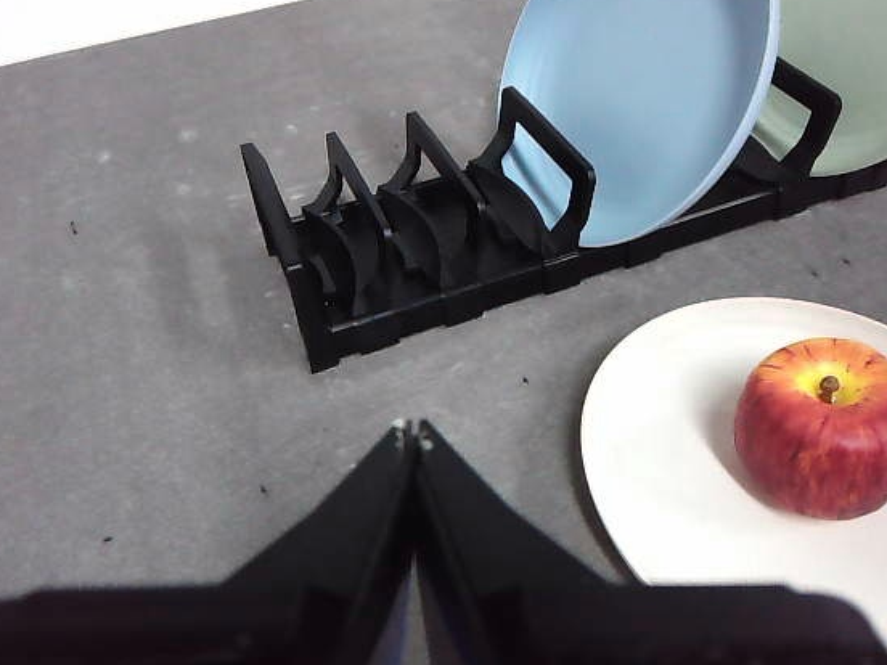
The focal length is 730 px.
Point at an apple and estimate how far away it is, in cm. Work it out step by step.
Pixel: (826, 405)
Endpoints: (824, 338), (824, 518)
Apparent span = 518 - 338 = 180 px
Actual span ~ 7.5 cm
Distance = focal length * actual span / apparent span = 730 * 7.5 / 180 = 30.4 cm
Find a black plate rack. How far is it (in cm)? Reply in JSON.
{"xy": [434, 265], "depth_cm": 43.1}
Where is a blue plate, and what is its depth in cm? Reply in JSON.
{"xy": [645, 44], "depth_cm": 42.8}
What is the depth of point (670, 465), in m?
0.342
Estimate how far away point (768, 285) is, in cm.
43.3
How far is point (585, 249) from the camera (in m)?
0.428
